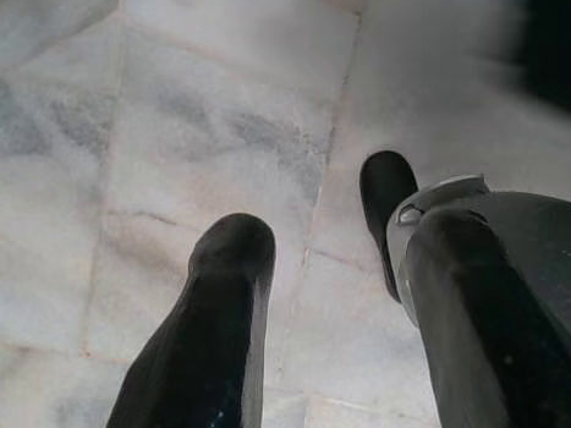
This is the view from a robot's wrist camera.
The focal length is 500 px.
1. Looking at this photo, what's the depth of the pale marble floor at (97,147), in metres? Just the number.
0.613
2. Looking at this photo, what's the depth of the surface at (512,303), in metres? Just the number.
0.066
3. Looking at this photo, what's the depth of the surface at (543,133), in metres? Just the number.
0.564
